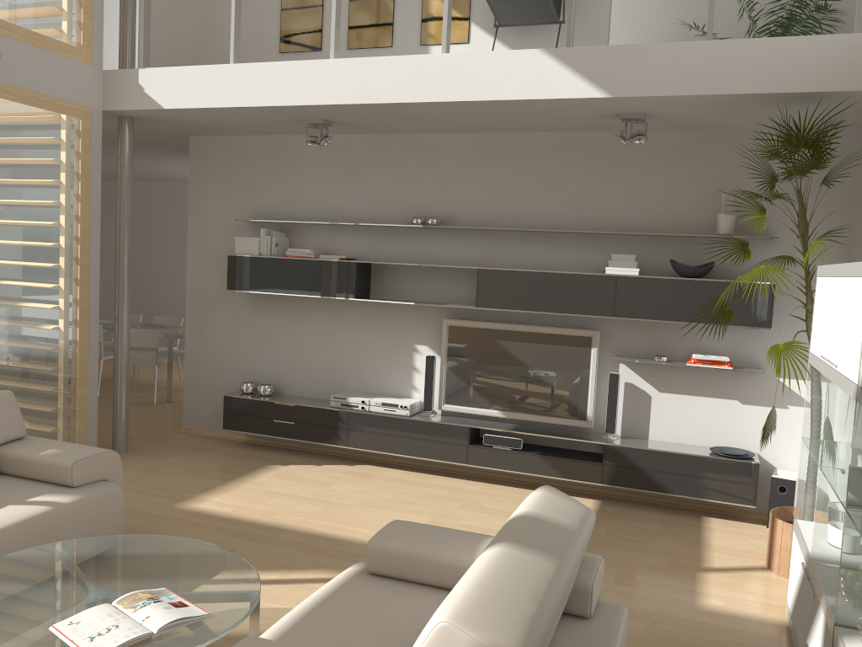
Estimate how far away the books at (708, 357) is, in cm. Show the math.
Edges: (691, 356), (730, 360)
Actual size ≈ 27.2 cm
Apparent size = sqrt((730 - 691)^2 + (360 - 356)^2) = 39 px
Focal length ≈ 750 px
Distance = focal length * actual size / apparent size = 750 * 27.2 / 39 = 523.1 cm
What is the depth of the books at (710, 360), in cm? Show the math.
Edges: (691, 357), (729, 361)
Actual size ≈ 27.1 cm
Apparent size = sqrt((729 - 691)^2 + (361 - 357)^2) = 38 px
Distance = focal length * actual size / apparent size = 750 * 27.1 / 38 = 534.9 cm
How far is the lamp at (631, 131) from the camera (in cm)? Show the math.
Edges: (615, 135), (647, 135)
Actual size ≈ 20.5 cm
Apparent size = 647 - 615 = 32 px
Distance = focal length * actual size / apparent size = 750 * 20.5 / 32 = 480.5 cm
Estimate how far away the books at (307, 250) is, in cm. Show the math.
Edges: (285, 251), (324, 251)
Actual size ≈ 32.0 cm
Apparent size = 324 - 285 = 39 px
Distance = focal length * actual size / apparent size = 750 * 32.0 / 39 = 615.4 cm
